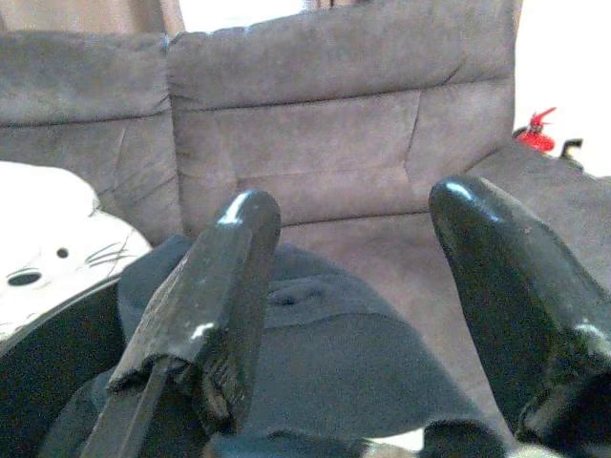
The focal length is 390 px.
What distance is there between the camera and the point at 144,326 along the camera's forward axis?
6.2cm

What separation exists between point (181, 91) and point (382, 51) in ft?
1.641

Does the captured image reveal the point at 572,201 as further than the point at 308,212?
No

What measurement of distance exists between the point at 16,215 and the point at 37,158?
350mm

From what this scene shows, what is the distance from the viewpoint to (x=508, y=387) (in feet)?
0.226

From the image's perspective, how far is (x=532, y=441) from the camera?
0.063 metres

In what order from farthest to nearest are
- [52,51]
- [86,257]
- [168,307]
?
[52,51] → [86,257] → [168,307]

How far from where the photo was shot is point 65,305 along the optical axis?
12.87 inches

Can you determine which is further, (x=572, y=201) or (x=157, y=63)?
(x=157, y=63)

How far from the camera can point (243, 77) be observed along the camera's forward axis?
3.055ft

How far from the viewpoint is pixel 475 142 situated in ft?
3.175

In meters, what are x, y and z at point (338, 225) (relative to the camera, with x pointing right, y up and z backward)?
(0.079, 0.000, -0.940)

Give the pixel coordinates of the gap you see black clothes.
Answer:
(315, 363)

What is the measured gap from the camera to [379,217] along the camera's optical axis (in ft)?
3.186

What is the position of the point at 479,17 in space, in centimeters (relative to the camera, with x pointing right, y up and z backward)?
(42.5, 51.0, -93.7)

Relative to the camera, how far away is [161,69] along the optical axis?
951mm

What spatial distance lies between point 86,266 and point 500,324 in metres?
0.734

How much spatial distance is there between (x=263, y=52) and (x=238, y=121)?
175 mm
